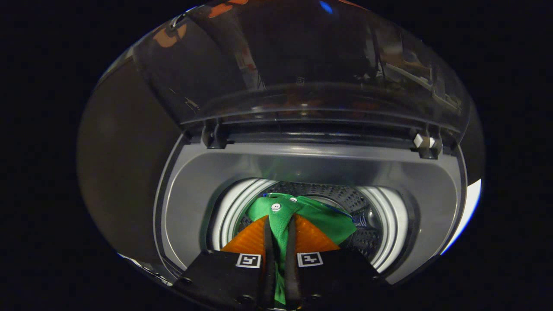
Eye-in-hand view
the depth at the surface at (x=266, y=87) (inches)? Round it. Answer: 5 in
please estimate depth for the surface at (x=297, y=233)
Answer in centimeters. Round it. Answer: 10 cm
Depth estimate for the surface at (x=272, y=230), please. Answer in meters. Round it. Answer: 0.11 m
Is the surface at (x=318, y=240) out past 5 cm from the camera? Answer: yes
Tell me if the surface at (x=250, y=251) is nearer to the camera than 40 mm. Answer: no
